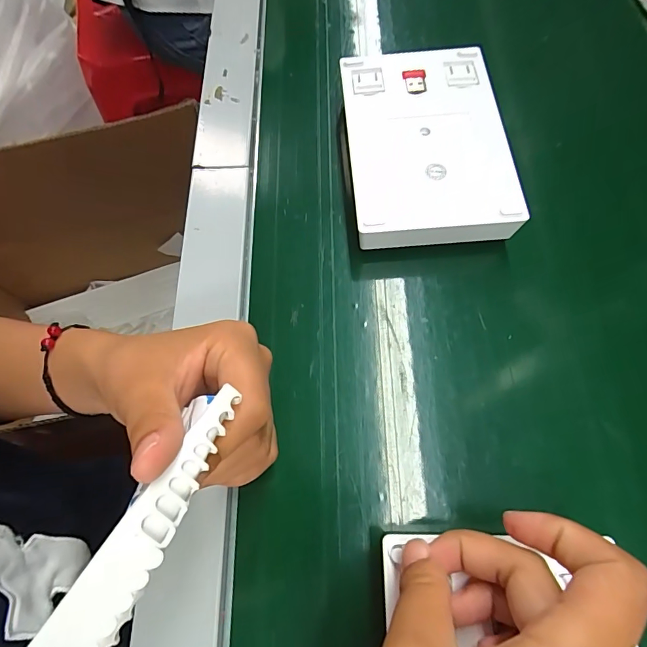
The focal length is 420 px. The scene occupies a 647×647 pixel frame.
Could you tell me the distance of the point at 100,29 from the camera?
2.676ft

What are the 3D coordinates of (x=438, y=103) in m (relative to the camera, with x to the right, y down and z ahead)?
(0.074, -0.141, 0.269)

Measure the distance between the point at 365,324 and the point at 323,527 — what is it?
11.2 cm

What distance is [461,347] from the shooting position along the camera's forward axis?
24.2 centimetres

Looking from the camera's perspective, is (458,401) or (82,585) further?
(458,401)

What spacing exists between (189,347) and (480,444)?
0.512ft

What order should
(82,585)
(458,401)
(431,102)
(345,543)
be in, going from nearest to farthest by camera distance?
1. (82,585)
2. (345,543)
3. (458,401)
4. (431,102)

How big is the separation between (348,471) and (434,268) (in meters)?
0.144

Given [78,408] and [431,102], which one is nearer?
[78,408]

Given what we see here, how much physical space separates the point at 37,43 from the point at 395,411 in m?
1.306

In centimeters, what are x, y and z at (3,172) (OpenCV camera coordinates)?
(-51.4, -24.2, 67.3)

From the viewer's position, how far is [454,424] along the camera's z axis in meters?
0.226

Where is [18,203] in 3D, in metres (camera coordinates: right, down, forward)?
(-0.533, -0.209, 0.733)

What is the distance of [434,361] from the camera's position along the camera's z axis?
0.239m

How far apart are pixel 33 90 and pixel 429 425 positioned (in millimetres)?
1347

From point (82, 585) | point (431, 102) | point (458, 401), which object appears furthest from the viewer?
point (431, 102)

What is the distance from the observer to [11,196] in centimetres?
71.8

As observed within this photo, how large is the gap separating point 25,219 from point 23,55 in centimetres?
58.4

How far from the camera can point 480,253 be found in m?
0.270

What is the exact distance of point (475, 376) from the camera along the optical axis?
0.235 m

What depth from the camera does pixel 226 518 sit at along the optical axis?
8.33 inches

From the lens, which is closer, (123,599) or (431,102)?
(123,599)

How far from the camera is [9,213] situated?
0.743 m
